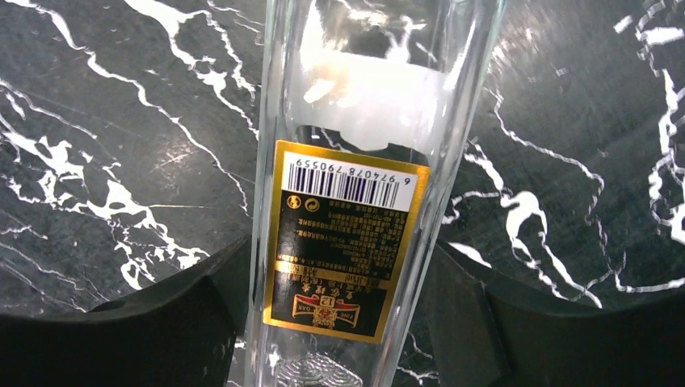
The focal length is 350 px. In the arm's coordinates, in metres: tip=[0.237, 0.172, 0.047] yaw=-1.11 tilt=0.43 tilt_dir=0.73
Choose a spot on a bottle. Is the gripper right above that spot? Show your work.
Bottle: at (334, 156)
Where the gripper would land: (338, 241)
Offset right in the picture ≈ 0.002 m
Offset up in the picture ≈ 0.047 m
Picture right, in the arm's axes = (cos(yaw), sin(yaw)) = (cos(-1.11), sin(-1.11)) = (0.445, -0.896)
Picture up, in the arm's axes = (-sin(yaw), cos(yaw)) = (0.896, 0.445)
Move = offset right × picture right + offset up × picture up = 0.002 × (0.445, -0.896) + 0.047 × (0.896, 0.445) = (0.043, 0.019) m
New position = tip + move = (0.237, 0.172) + (0.043, 0.019) = (0.280, 0.191) m
Distance to move = √(0.043² + 0.019²) = 0.047 m
Lined up (within 0.02 m)? 0.047 ≥ 0.02, so no
